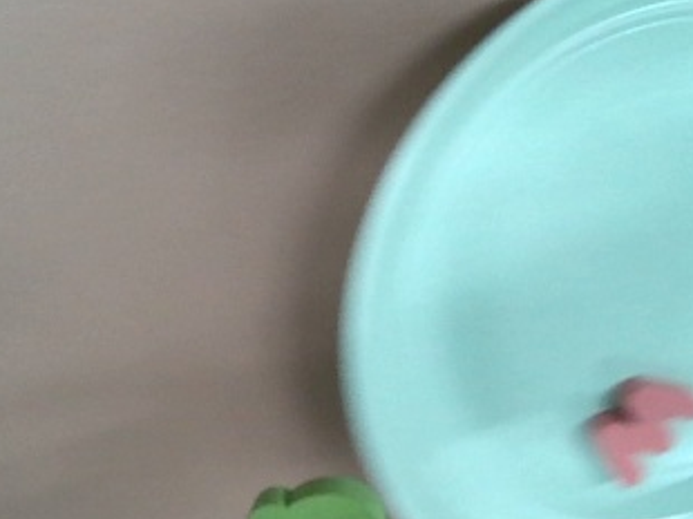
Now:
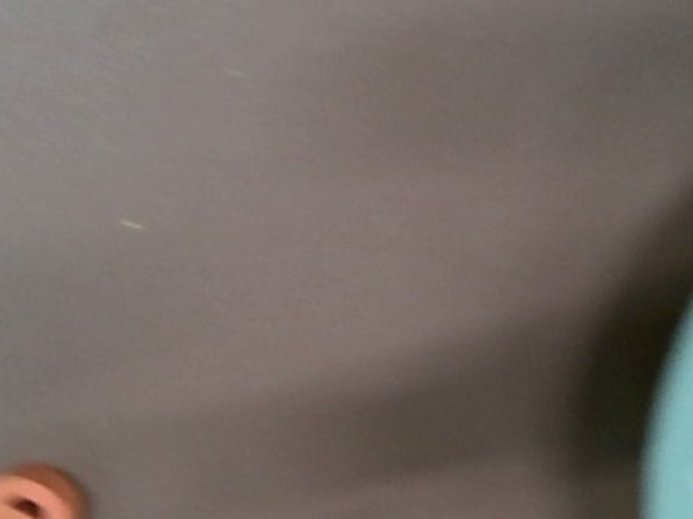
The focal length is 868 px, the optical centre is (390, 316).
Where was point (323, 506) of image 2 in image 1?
[50, 408]
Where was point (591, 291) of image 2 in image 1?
[295, 188]
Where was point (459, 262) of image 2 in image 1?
[165, 160]
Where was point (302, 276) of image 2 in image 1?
[9, 174]
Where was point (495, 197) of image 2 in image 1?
[195, 96]
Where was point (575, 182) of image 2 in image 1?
[272, 81]
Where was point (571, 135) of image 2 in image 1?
[264, 35]
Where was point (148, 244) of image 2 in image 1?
out of view
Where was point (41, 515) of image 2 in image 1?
out of view
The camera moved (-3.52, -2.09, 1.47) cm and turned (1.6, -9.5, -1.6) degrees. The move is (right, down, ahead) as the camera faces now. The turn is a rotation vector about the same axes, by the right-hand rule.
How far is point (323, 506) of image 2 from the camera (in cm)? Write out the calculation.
Match in image 1: (50, 408)
Lens distortion: small
Corrected for the turn = (50, 408) rotated by (-1.6, 9.5, 1.6) degrees = (204, 420)
Parallax in x = 204 − 323 = -119 px
Pixels from centre = 204 − 390 = -186 px
Depth = (focal length × move right − pixels from centre × move ahead) ÷ parallax = (868 × (-3.52) − (-186) × 1.47) ÷ (-119) = (-3055.36 − (-273.42)) ÷ (-119) = -2781.94 ÷ (-119) = 23.4 cm
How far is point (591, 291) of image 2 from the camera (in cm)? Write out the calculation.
Match in image 1: (295, 188)
Lens distortion: small
Corrected for the turn = (295, 188) rotated by (-1.6, 9.5, 1.6) degrees = (443, 213)
Parallax in x = 443 − 591 = -148 px
Pixels from centre = 443 − 390 = 53 px
Depth = (focal length × move right − pixels from centre × move ahead) ÷ parallax = (868 × (-3.52) − 53 × 1.47) ÷ (-148) = (-3055.36 − 77.91) ÷ (-148) = -3133.27 ÷ (-148) = 21.2 cm
